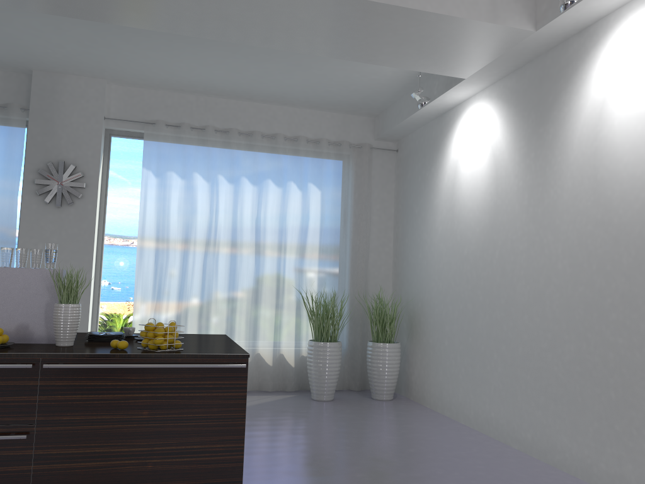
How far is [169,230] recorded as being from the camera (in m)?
6.47

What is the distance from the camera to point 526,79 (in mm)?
4713

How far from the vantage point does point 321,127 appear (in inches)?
280

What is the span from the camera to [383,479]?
3.71 metres

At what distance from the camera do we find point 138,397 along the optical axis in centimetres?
303

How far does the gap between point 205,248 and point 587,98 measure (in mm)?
4254

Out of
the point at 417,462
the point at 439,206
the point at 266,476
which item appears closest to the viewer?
the point at 266,476

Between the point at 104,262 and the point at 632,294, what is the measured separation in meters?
5.32

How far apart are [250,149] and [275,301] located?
186 cm

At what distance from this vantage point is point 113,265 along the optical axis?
6.44 metres

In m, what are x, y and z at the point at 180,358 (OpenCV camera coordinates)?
(-0.79, 0.65, 3.10)

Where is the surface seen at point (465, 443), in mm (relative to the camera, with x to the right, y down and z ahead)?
(1195, 1685, 4677)

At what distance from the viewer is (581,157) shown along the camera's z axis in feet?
13.2

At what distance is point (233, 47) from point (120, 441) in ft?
12.3

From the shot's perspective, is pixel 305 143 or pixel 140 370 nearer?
pixel 140 370

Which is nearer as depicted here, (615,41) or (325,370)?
(615,41)

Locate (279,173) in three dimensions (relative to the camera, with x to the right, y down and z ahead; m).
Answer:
(-0.53, -0.83, 6.82)

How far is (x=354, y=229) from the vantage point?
7096 mm

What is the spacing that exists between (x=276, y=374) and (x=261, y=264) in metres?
1.33

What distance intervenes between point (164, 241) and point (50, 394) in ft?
11.9

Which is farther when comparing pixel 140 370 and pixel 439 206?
pixel 439 206

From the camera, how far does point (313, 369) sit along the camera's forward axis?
6.20m

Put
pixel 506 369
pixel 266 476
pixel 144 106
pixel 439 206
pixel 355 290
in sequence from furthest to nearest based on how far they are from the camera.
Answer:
pixel 355 290
pixel 144 106
pixel 439 206
pixel 506 369
pixel 266 476
